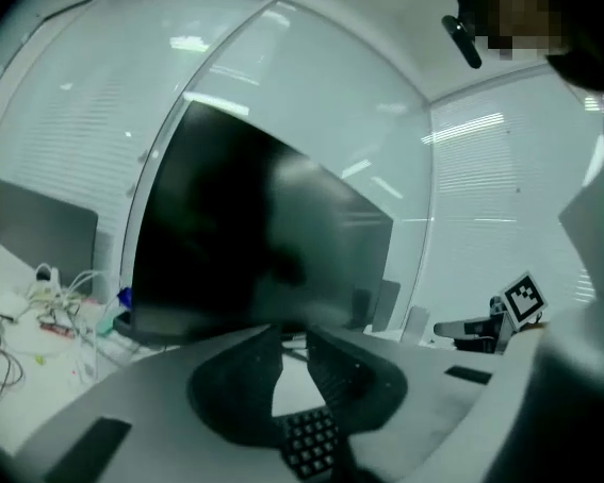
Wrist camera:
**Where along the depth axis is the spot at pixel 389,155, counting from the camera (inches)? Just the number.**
24.1

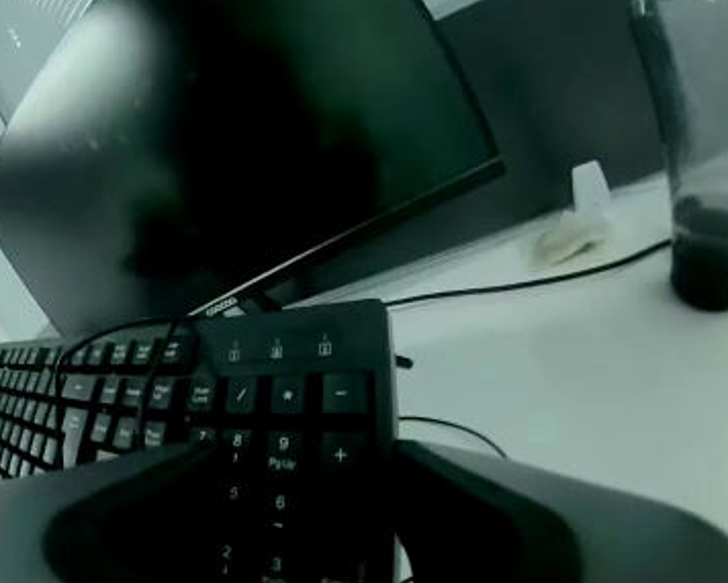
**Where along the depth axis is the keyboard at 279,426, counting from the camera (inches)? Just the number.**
3.6

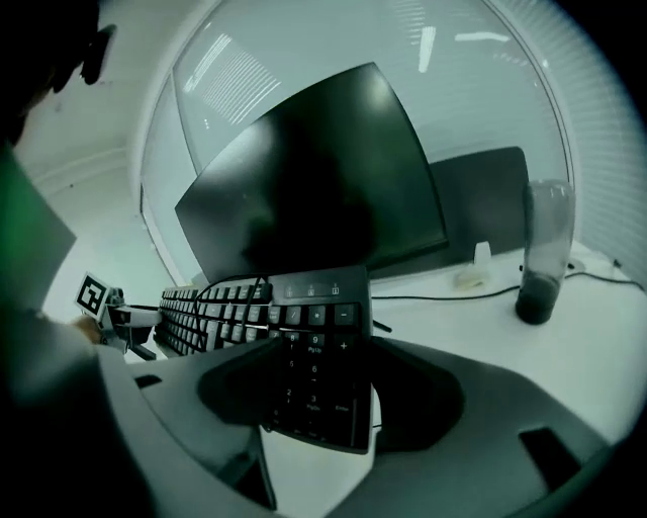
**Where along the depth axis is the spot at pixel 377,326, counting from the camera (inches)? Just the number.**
10.8

